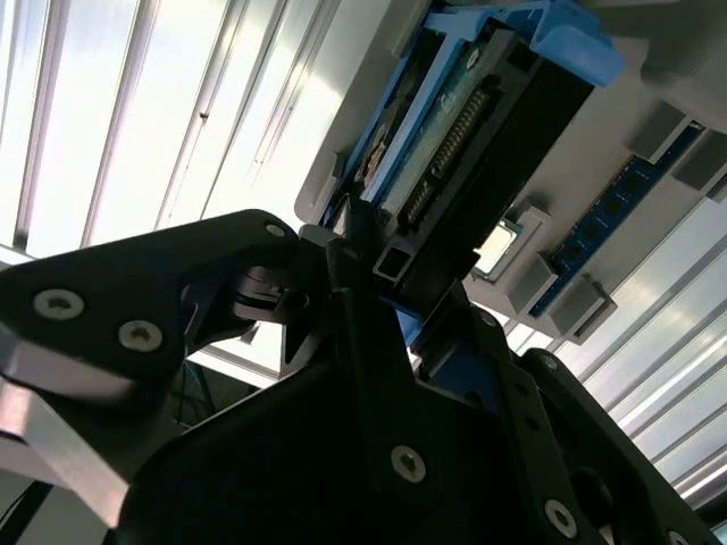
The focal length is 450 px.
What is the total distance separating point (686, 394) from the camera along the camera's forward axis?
13.73 inches

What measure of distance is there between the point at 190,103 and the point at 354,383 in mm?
225

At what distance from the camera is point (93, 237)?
29.1 centimetres

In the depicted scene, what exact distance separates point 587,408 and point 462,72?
8.8cm

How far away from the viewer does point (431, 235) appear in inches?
4.19

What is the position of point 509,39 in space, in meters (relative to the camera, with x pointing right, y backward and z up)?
(0.030, -0.092, 0.048)

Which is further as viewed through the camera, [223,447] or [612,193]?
[612,193]

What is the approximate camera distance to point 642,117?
23.9 cm

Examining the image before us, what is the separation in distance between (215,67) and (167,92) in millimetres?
31

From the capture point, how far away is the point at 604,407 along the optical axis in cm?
35.7

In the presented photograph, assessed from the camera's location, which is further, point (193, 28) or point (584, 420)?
point (193, 28)

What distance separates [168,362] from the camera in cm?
6.5

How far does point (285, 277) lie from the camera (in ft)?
0.34

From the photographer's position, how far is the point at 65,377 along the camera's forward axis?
60 mm

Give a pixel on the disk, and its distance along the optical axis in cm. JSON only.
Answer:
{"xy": [476, 147], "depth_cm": 9.9}

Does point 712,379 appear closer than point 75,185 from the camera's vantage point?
No

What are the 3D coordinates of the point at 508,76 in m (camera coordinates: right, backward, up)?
(0.030, -0.092, 0.040)
